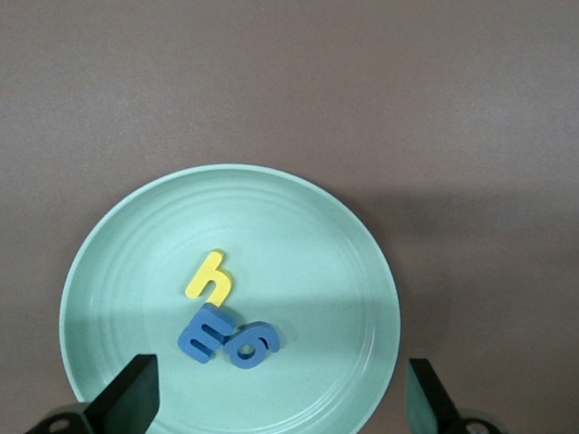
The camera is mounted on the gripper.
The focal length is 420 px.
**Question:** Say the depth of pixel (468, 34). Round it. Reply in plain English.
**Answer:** Around 26cm.

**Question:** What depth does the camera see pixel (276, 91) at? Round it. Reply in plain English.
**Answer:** Looks like 26cm.

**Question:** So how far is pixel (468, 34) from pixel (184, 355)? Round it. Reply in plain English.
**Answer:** I'd say 28cm.

